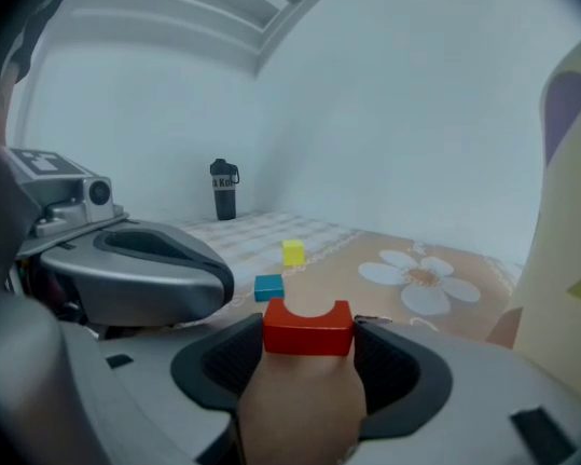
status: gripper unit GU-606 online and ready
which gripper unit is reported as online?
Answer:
GU-606
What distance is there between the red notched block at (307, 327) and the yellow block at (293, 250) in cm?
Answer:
13.6 cm.
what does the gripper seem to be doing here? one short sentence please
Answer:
it seems to be picking up or moving a red notched block over a table.
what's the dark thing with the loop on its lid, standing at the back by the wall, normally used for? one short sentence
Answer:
it's normally used for carrying and drinking a beverage.
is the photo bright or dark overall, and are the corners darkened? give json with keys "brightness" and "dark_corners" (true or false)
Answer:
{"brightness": "bright", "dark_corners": true}
